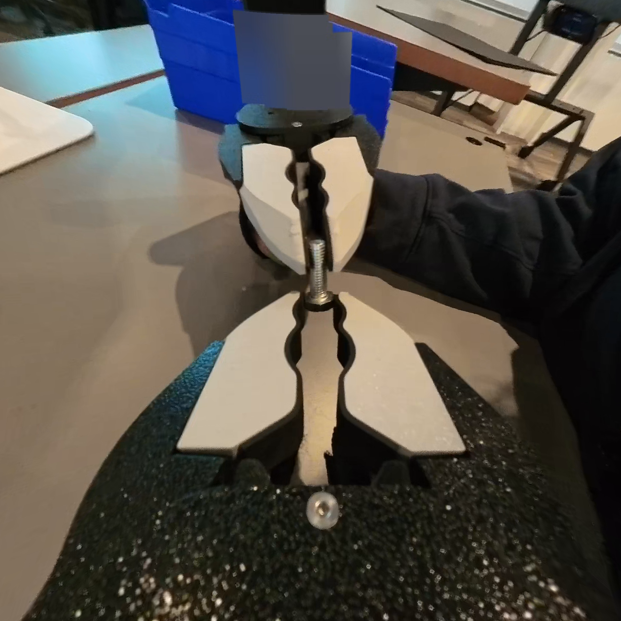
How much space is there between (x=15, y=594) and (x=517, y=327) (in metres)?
0.363

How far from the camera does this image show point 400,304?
0.824ft

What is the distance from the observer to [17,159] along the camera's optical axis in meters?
0.266

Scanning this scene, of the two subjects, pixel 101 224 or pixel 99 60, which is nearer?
pixel 101 224

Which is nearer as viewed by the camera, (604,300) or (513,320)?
(604,300)

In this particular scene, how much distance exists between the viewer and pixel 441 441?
6.4cm

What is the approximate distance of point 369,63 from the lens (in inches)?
17.62

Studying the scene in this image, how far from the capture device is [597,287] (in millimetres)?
211

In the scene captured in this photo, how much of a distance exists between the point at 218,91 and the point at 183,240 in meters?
0.240

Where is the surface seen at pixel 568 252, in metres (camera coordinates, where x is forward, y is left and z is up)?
(0.221, -0.209, 0.046)

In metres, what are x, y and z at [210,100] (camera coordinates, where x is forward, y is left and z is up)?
(0.373, 0.128, 0.271)

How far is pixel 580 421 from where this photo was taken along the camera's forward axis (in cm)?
19.7

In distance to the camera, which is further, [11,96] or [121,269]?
[11,96]

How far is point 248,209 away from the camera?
134 mm

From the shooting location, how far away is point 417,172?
42.4 centimetres

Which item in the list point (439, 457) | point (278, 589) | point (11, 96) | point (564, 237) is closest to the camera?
point (278, 589)

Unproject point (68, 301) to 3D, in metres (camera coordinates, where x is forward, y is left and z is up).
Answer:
(0.196, 0.163, 0.006)

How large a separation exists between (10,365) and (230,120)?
369 mm

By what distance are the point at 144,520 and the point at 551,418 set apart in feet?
0.886

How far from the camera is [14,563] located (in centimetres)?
11.9

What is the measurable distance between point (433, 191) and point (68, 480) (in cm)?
30.6

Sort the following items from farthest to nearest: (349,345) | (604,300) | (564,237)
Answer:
(564,237)
(604,300)
(349,345)

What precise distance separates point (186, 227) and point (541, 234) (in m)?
0.313
